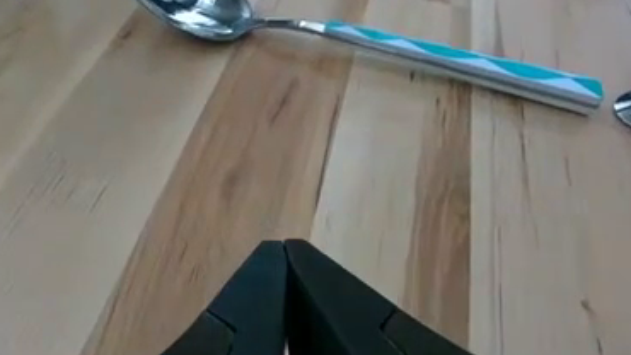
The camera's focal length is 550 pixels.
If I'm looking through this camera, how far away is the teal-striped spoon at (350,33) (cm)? Maybe 20.8 cm.
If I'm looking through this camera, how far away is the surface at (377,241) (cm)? Maybe 15.8 cm.
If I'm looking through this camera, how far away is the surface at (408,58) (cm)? Maybe 21.1 cm.
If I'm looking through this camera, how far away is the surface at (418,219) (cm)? Maybe 16.6 cm.
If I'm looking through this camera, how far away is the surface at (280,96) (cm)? Maybe 19.1 cm.
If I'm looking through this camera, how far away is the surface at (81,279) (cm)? Maybe 13.2 cm.
